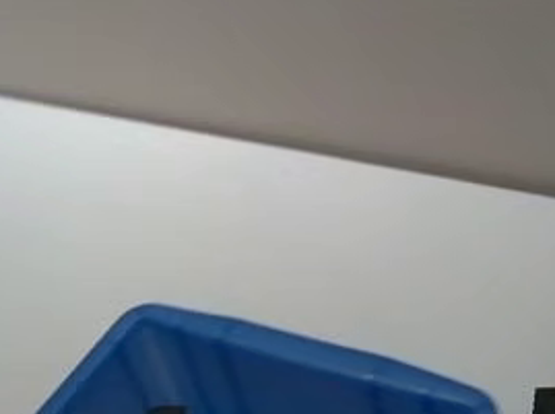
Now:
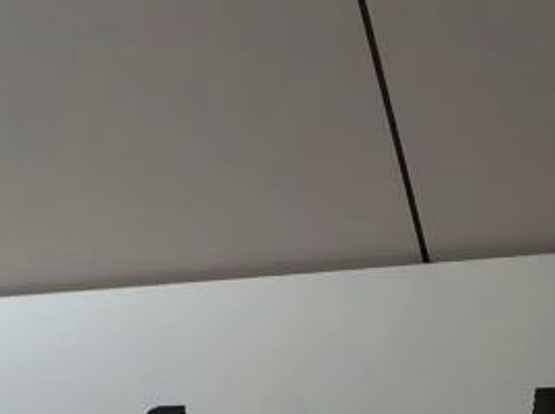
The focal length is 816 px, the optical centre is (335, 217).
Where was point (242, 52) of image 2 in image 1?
out of view
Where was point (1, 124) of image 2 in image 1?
out of view
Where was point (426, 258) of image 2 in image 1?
out of view
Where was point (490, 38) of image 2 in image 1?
out of view
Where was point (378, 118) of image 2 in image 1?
out of view
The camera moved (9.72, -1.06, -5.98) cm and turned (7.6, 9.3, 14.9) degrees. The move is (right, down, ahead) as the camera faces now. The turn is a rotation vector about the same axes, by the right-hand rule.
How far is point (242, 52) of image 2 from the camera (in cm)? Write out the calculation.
Same point in image 1: out of view, so can't triangulate
Estimated depth: about 50.3 cm
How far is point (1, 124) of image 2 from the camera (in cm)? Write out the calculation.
Same point in image 1: out of view, so can't triangulate
Estimated depth: about 57.4 cm
